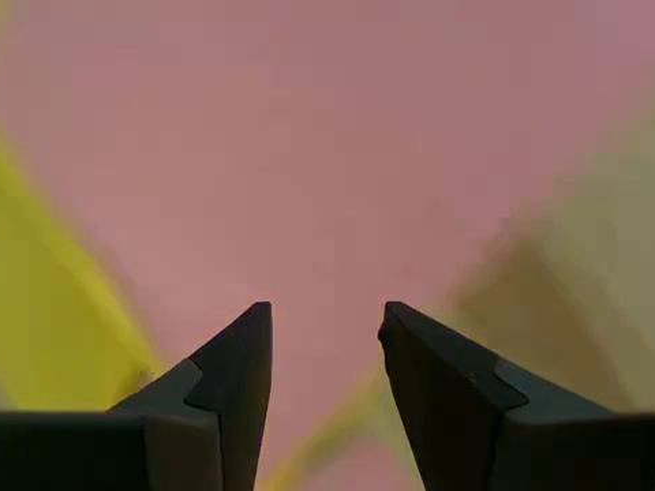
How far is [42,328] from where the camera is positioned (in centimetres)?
26.9

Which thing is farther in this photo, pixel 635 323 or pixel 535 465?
pixel 635 323

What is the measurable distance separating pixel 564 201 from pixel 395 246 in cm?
5.8

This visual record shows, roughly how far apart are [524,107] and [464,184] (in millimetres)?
32

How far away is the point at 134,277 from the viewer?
9.24 inches

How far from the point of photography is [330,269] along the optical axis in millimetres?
183

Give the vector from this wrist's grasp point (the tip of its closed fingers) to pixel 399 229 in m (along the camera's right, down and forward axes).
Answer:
(0.026, -0.025, 0.062)

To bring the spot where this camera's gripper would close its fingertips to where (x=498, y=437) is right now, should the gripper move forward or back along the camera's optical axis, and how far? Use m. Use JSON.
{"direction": "back", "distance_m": 0.048}

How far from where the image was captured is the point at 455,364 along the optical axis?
0.243 feet

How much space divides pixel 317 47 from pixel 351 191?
0.222 feet

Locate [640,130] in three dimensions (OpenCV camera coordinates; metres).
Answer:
(0.095, -0.035, 0.143)

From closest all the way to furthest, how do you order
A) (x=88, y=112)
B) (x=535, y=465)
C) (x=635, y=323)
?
(x=535, y=465) → (x=635, y=323) → (x=88, y=112)

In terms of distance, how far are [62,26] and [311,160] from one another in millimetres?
216

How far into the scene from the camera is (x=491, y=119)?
0.16m

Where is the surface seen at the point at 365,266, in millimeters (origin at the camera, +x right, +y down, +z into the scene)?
(14, 8, 177)

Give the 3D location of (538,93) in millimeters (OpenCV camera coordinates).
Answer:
(71, -51, 155)

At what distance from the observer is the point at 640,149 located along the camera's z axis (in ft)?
0.47

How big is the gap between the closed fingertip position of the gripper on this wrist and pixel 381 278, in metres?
0.07

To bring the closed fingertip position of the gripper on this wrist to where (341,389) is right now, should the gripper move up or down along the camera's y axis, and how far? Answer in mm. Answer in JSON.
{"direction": "down", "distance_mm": 39}

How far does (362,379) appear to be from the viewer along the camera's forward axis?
0.17 meters

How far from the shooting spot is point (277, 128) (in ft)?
0.65

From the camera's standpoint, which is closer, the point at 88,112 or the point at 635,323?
the point at 635,323

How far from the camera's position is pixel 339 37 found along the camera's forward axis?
18.9cm

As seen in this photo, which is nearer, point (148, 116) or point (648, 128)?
point (648, 128)

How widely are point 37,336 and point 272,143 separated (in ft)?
0.68

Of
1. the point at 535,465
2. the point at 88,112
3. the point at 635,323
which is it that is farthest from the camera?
the point at 88,112

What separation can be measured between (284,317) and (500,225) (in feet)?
0.31
